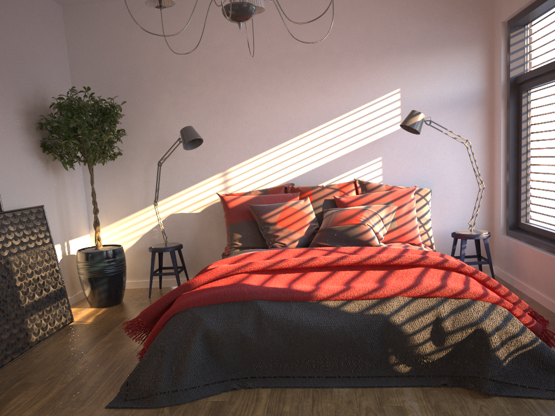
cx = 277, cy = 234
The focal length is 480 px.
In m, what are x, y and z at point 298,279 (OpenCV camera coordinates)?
(0.13, 0.27, 2.90)

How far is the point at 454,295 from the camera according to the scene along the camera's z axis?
2.66 meters

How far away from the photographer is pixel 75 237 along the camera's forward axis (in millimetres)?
4801

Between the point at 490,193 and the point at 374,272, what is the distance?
242 cm

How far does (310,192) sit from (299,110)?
85cm

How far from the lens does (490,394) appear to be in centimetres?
245

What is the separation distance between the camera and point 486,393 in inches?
96.7

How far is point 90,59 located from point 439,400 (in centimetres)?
446

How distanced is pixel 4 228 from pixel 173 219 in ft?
5.85

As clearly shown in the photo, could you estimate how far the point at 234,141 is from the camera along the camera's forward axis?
15.9 ft

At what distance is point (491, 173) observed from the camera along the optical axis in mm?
4685

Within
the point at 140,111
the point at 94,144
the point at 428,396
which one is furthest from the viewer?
the point at 140,111

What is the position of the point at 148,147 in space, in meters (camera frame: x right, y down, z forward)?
(-1.33, -0.90, 4.92)

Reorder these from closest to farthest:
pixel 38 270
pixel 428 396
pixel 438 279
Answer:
pixel 428 396 < pixel 438 279 < pixel 38 270

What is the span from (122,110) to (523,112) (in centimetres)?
382

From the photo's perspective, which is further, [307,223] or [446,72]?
[446,72]

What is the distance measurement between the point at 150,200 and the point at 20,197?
132 cm

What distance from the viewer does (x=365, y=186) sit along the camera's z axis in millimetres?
4553

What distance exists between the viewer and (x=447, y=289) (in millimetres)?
2668

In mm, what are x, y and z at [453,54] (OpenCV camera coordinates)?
(1672, -1706, 4548)

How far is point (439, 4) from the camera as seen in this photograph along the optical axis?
4490 mm
